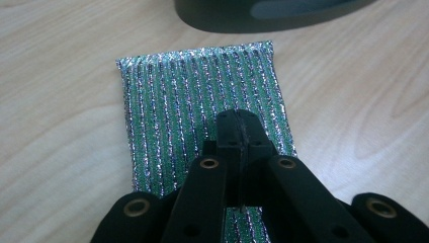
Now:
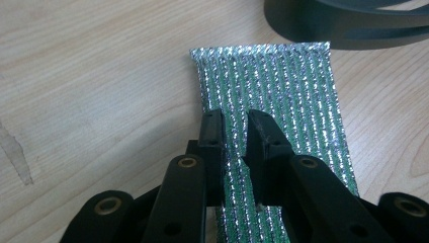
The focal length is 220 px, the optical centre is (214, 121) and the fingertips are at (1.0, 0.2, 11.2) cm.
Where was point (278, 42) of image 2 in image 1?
[195, 35]
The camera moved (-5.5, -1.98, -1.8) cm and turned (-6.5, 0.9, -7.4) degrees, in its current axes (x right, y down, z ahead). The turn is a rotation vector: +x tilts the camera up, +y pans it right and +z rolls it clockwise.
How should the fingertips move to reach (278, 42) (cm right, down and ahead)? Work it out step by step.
Same point in image 1: (195, 35)
Lens distortion: small
Without the rotation = (195, 35) rotated by (6.5, -0.9, 7.4) degrees = (204, 3)
Parallax in x = 204 - 278 = -74 px
Pixels from centre = 204 - 214 = -10 px
Depth = (focal length · move right - pixels from centre · move ahead) / parallax = (220 · (-5.5) - (-10) · (-1.8)) / (-74) = (-1210 - 18) / (-74) = -1228 / (-74) = 16.6 cm
Right of the camera = (x - centre x) · depth / focal length = (278 - 214) · 16.6 / 220 = 4.8 cm
Down from the camera = (y - centre y) · depth / focal length = (42 - 121) · 16.6 / 220 = -6.0 cm
Offset = (right, down, depth) - fingertips = (4.8, -6.0, 16.6) - (1.0, 0.2, 11.2) = (3.8, -6.2, 5.4) cm
Between the fingers? no
